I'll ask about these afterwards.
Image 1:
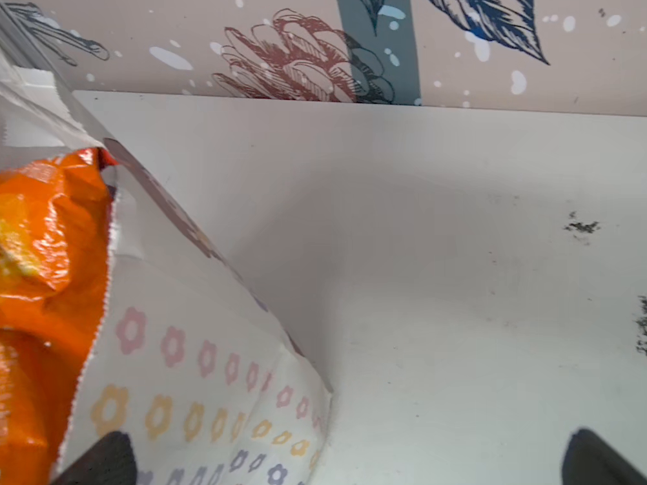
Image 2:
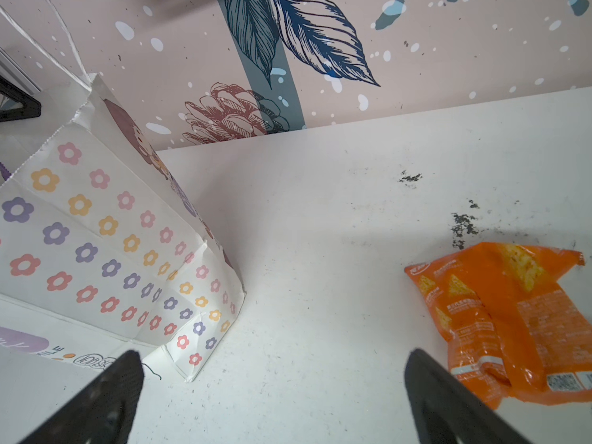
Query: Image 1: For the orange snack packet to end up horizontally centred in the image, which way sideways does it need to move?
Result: Right
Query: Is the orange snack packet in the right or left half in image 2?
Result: Right
